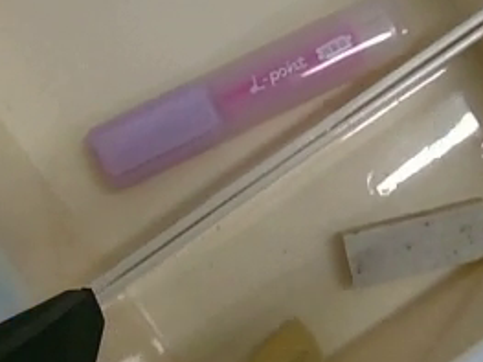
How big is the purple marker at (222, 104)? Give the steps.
Actual size ~ 11.2 cm
Edge pixels: (99, 163), (396, 22)
Apparent size = sqrt((396 - 99)**2 + (163 - 22)**2) = 329 px
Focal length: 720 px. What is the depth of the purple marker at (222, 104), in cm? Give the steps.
Depth = focal length * actual size / apparent size = 720 * 11.2 / 329 = 24.5 cm
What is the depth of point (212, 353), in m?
0.265
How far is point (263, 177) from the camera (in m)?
0.195
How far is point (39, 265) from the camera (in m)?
0.202
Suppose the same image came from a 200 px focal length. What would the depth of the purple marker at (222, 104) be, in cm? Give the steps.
Depth = focal length * actual size / apparent size = 200 * 11.2 / 329 = 6.8 cm
